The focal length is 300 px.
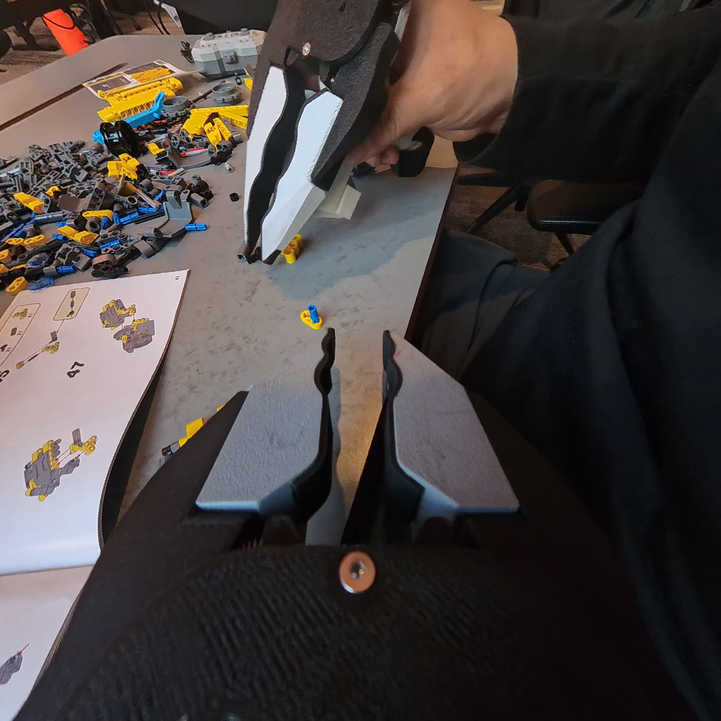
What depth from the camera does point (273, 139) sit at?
0.608 feet

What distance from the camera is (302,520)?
0.244 ft

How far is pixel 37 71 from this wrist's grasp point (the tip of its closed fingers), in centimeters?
82.4

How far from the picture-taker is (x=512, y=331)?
192 mm

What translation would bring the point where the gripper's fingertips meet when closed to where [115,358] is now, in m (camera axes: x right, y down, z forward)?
(-0.147, 0.014, 0.030)

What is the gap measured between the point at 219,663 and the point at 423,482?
0.045 meters

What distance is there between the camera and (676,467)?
93 mm

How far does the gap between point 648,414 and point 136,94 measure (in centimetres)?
58.2

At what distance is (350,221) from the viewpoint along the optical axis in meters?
0.243

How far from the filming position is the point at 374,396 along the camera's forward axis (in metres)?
0.162

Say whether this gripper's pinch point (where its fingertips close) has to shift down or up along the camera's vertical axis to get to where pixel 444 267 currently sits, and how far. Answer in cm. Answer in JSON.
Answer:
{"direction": "up", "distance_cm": 8.1}

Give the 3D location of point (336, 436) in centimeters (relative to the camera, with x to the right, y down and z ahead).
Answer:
(-1.2, 3.8, 15.1)

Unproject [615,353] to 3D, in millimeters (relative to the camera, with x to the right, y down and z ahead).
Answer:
(106, -3, 125)

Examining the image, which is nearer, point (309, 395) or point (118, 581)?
point (118, 581)

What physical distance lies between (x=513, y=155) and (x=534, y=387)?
19.3 cm

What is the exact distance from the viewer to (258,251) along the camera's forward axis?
0.221 m

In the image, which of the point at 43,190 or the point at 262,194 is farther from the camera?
the point at 43,190

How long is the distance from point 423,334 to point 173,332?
19.8 cm

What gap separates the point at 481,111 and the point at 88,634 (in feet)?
0.944

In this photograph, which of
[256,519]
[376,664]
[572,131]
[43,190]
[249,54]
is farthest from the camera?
[249,54]

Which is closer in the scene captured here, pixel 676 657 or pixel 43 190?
pixel 676 657

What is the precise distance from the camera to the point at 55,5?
1.321 m

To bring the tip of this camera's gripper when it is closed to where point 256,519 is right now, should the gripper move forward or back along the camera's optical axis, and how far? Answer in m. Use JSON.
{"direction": "back", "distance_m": 0.089}

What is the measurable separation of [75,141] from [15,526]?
1.470 feet

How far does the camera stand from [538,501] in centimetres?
6.4

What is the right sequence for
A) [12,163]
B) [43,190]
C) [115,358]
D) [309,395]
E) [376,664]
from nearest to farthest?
[376,664] < [309,395] < [115,358] < [43,190] < [12,163]

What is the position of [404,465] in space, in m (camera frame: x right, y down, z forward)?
(0.011, 0.025, 0.072)
